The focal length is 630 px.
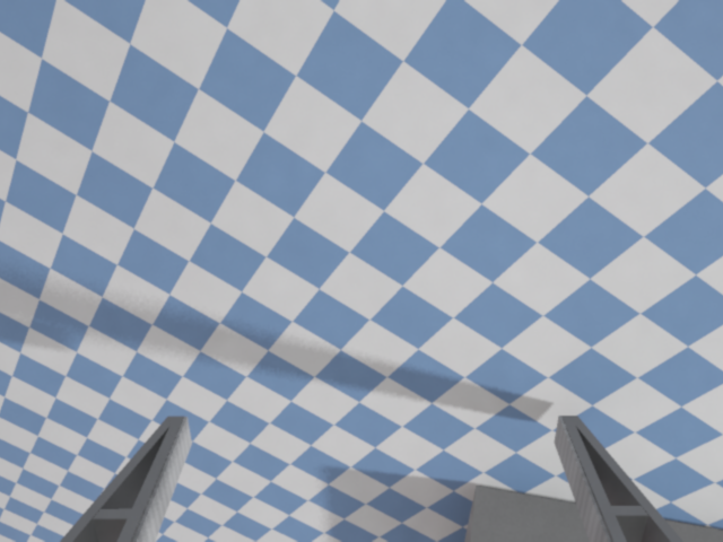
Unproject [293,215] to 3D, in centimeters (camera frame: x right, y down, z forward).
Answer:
(-1.2, -1.0, 11.6)

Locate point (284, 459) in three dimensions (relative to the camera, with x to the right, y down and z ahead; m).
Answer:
(-0.020, 0.050, 0.168)

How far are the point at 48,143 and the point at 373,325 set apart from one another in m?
0.07

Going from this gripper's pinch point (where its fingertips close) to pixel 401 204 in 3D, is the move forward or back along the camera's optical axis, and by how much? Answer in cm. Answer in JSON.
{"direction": "back", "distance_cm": 2.2}

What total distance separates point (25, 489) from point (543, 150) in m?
0.20

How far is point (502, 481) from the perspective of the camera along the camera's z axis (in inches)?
6.05

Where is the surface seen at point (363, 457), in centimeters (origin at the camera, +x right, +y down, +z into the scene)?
(0.0, 4.8, 16.0)

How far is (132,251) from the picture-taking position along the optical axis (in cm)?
13.1

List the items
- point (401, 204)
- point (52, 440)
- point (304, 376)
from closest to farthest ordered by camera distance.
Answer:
1. point (401, 204)
2. point (304, 376)
3. point (52, 440)

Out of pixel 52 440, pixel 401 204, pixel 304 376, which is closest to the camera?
pixel 401 204

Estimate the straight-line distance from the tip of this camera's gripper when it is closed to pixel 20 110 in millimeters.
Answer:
90

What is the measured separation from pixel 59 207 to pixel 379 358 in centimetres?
7.1

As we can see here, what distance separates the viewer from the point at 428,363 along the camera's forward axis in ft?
0.43

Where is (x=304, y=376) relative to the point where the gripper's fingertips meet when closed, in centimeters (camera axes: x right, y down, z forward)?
(-1.6, -0.9, 1.3)

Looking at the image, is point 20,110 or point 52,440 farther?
point 52,440

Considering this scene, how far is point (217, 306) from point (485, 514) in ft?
0.26

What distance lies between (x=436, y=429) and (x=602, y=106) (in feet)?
0.28

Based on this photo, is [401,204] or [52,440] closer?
[401,204]

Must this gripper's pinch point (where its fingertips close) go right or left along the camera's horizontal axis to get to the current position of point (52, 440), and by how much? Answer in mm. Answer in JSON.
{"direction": "left", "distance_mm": 93}

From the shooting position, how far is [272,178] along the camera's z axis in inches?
4.40

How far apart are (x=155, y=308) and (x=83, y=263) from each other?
17 mm

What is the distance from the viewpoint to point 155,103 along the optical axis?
107mm

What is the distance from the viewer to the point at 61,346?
15.8 centimetres

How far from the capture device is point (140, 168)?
0.384ft

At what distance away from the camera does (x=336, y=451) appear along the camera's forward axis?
161 mm

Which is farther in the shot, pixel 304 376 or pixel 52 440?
pixel 52 440

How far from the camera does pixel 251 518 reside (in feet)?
0.64
